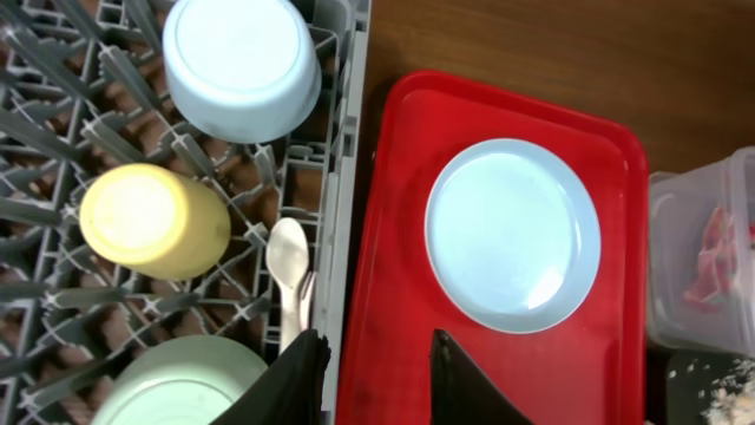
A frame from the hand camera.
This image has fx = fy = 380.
Query: How far away along the pointing direction is the red tray at (568, 370) from the gripper fingertips? [m] Digits only.
Result: 0.194
Query: How far away along the pointing direction is the cup at (242, 65) from the gripper fingertips? [m] Digits only.
Result: 0.205
Query: How far away along the pointing direction is the white utensil at (287, 255) from the gripper fingertips? [m] Digits only.
Result: 0.185
Query: Exercise: find the lateral displacement from the fingertips to the cup at (242, 65). [m] Digits only. Use signs: + is left.
Result: 0.092
Query: vertical offset of the red tray at (568, 370) from the tool axis in the gripper's frame? [m] Digits only. Count down as positive.
Result: 0.226
Query: Does the end effector need a leftward or rightward shift to align with the white utensil at (287, 255)?
Result: left
